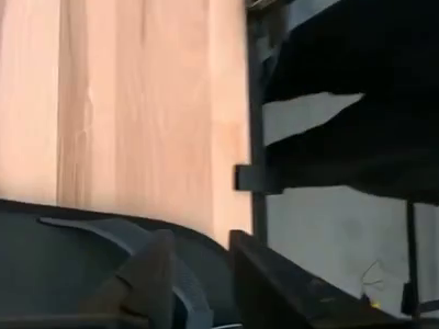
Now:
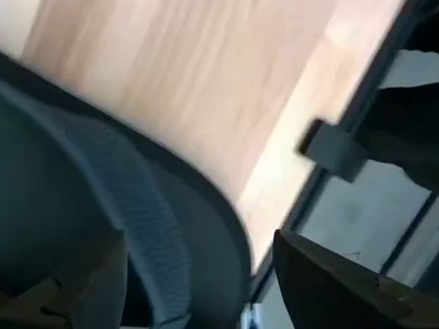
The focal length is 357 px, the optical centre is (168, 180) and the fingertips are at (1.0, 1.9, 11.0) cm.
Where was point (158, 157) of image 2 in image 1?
[154, 227]
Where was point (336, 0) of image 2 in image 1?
[209, 100]
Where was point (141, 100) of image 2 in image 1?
[127, 199]
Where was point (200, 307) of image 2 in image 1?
[219, 308]
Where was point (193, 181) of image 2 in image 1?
[182, 233]
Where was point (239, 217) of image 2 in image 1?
[219, 242]
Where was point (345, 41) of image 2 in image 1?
[226, 117]
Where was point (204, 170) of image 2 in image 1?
[185, 224]
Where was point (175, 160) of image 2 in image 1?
[165, 225]
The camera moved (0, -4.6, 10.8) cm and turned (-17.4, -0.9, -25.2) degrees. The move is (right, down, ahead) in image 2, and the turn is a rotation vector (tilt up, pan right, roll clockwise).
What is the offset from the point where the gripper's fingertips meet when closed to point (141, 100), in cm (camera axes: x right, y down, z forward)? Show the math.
Match in image 1: (127, 199)
Lens distortion: small
Without the rotation = (127, 199) rotated by (17.4, 0.9, 25.2) degrees = (151, 73)
Shift in y = 73 - 100 = -27 px
Pixels from centre = 73 - 180 = -107 px
Depth = (focal length · move down - pixels from centre · move ahead) / shift = (357 · (-4.6) - (-107) · 10.8) / (-27) = (-1642.2 - (-1155.6)) / (-27) = -486.6 / (-27) = 18.0 cm
Right of the camera = (x - centre x) · depth / focal length = (141 - 168) · 18.0 / 357 = -1.4 cm
Down from the camera = (y - centre y) · depth / focal length = (100 - 180) · 18.0 / 357 = -4.0 cm
Offset = (right, down, depth) - fingertips = (-1.4, -4.0, 18.0) - (1.0, 1.9, 11.0) = (-2.4, -5.9, 7.0) cm
Would the fingertips close on that exact spot? no
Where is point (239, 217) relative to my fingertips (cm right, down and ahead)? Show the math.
Match in image 1: (219, 242)
Lens distortion: small
Without the rotation = (219, 242) rotated by (17.4, 0.9, 25.2) degrees = (216, 153)
Shift in y = 153 - 217 = -64 px
Pixels from centre = 153 - 180 = -27 px
Depth = (focal length · move down - pixels from centre · move ahead) / shift = (357 · (-4.6) - (-27) · 10.8) / (-64) = (-1642.2 - (-291.6)) / (-64) = -1350.6 / (-64) = 21.1 cm
Right of the camera = (x - centre x) · depth / focal length = (239 - 168) · 21.1 / 357 = 4.2 cm
Down from the camera = (y - centre y) · depth / focal length = (217 - 180) · 21.1 / 357 = 2.2 cm
Offset = (right, down, depth) - fingertips = (4.2, 2.2, 21.1) - (1.0, 1.9, 11.0) = (3.2, 0.3, 10.1) cm
Would the fingertips close on that exact spot? no
